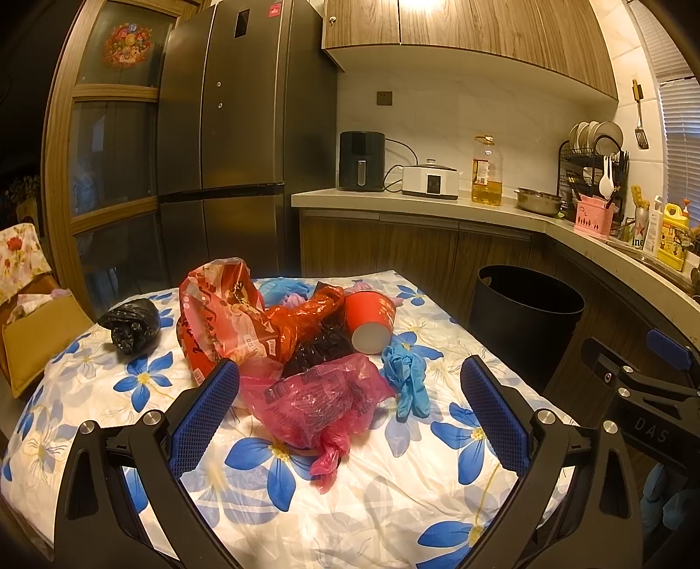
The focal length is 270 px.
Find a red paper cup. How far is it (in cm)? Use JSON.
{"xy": [370, 313], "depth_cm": 35.0}
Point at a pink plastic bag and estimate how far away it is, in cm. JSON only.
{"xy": [327, 404], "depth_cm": 20.0}
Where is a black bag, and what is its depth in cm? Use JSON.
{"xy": [134, 321], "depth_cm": 28.9}
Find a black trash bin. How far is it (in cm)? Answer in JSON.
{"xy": [526, 314], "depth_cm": 34.0}
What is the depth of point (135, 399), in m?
0.222
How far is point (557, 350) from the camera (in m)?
0.343
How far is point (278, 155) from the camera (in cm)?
87.0
